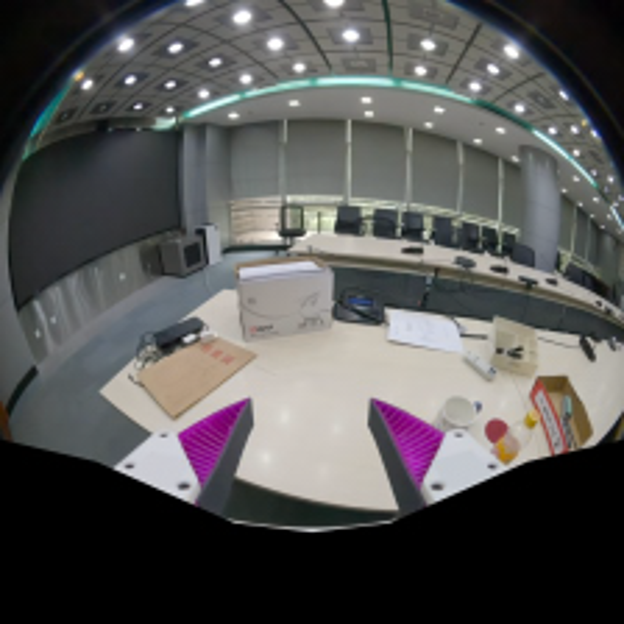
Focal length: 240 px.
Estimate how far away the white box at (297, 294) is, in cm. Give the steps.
Actual size ≈ 30.7 cm
Edges: (240, 302), (331, 290)
Size in the image = √((331 − 240)² + (302 − 290)²) = 92 px
Depth = focal length × actual size ÷ size in the image = 240 × 30.7 ÷ 92 = 80.1 cm
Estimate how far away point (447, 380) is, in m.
0.63
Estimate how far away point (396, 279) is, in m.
2.63
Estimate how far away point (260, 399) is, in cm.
59.0
